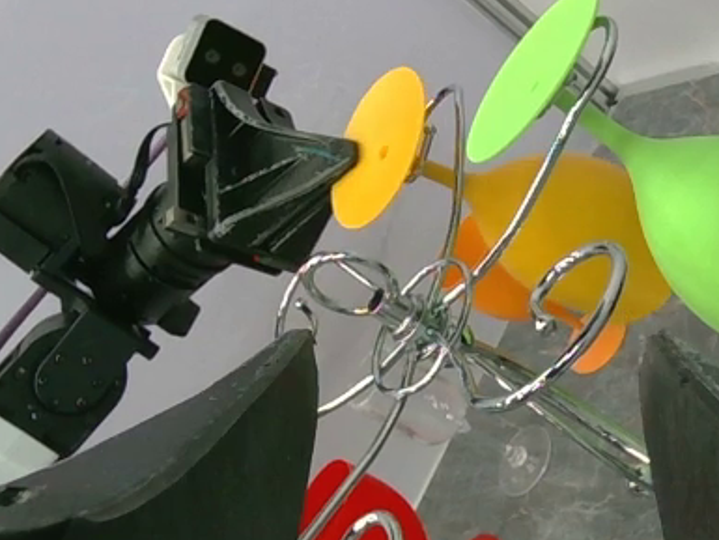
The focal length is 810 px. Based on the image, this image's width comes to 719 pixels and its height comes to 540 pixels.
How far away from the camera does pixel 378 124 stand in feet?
1.226

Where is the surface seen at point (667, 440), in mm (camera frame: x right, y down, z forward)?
(48, 26, 119)

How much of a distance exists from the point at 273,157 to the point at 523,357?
0.487m

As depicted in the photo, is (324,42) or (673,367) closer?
(673,367)

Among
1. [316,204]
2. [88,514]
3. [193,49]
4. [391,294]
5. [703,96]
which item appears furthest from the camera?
[703,96]

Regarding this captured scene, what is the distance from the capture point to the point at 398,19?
91.1 cm

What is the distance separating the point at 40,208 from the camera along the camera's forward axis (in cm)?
46.3

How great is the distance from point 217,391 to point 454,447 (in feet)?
2.507

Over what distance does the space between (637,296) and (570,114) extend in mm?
176

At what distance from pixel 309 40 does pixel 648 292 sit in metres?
0.578

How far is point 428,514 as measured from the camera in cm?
82.5

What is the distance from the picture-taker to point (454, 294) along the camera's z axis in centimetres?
29.8

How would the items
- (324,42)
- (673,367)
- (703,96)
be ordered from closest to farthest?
(673,367)
(703,96)
(324,42)

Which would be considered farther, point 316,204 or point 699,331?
point 699,331

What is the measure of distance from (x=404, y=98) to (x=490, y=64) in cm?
63.2

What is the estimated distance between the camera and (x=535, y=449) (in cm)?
73.1

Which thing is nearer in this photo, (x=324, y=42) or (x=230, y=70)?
(x=230, y=70)

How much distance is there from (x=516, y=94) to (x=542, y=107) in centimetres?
3.4

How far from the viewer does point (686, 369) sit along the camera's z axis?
112mm

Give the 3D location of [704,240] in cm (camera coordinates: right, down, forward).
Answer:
(12.7, -1.1, 28.1)

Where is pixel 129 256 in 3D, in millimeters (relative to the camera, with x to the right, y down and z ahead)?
(-124, -8, 474)

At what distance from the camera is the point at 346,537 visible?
2.064ft

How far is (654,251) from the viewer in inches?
11.93
